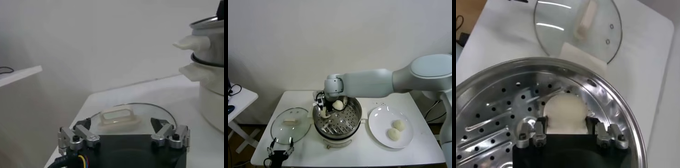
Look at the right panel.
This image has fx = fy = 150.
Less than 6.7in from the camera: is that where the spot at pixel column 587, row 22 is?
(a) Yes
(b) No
(b)
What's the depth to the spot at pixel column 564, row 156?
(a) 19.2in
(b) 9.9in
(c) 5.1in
(c)
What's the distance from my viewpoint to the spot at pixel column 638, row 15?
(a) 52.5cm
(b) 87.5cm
(a)
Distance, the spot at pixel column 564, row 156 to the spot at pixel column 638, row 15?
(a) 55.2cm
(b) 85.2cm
(a)
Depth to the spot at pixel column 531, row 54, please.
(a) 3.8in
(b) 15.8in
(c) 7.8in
(b)
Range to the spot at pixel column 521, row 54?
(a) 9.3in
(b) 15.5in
(b)
